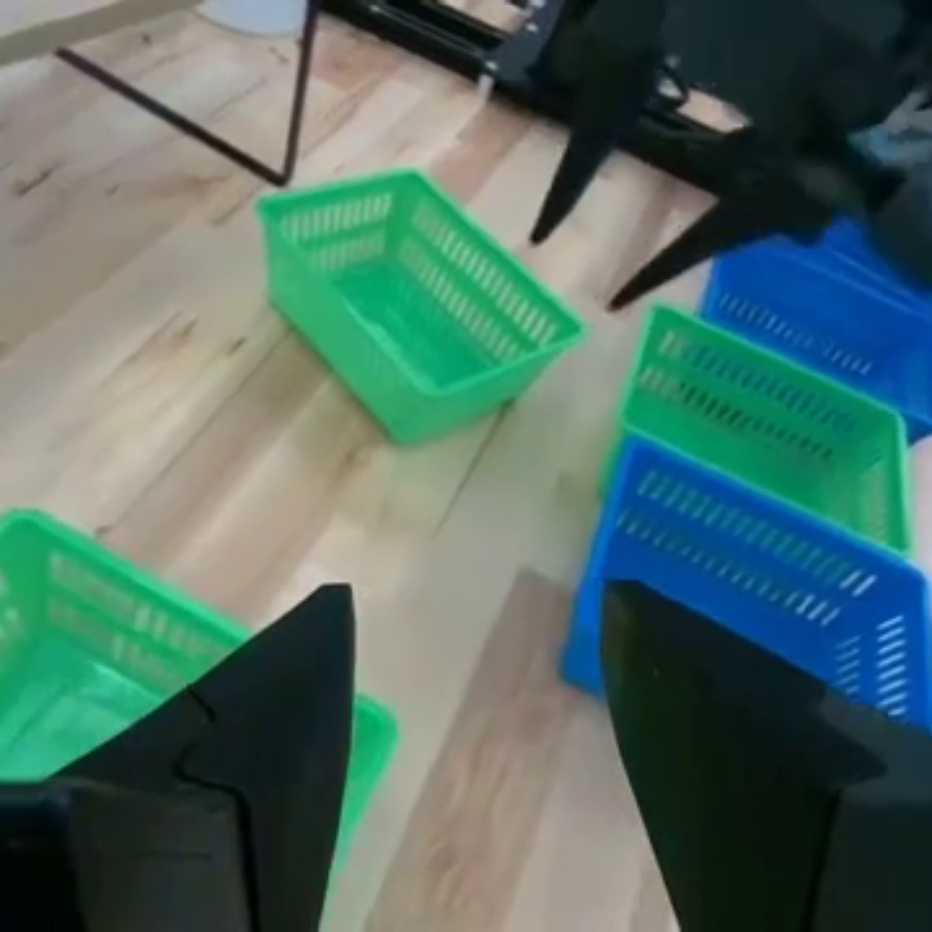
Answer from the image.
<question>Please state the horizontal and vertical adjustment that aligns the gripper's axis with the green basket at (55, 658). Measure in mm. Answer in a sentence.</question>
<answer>The alignment correction needed for the green basket at (55, 658) in the tool frame is 141 mm left and 119 mm down.</answer>
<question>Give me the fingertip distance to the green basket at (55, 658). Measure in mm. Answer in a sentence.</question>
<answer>The Euclidean distance from the gripper fingertips to the green basket at (55, 658) is 256 mm.</answer>
